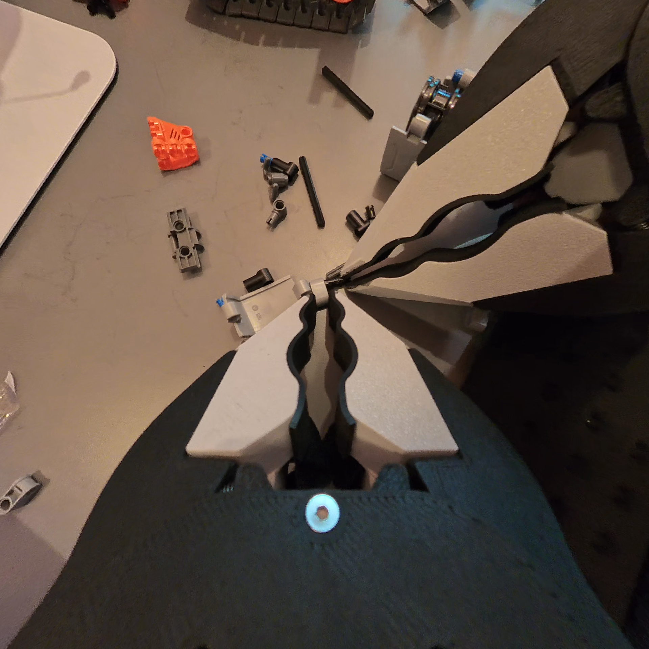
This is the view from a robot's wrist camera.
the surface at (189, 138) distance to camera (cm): 16.0
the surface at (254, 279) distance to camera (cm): 14.9
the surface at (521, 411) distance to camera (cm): 12.4
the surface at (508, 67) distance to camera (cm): 7.9
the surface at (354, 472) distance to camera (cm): 13.8
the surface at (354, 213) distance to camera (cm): 15.6
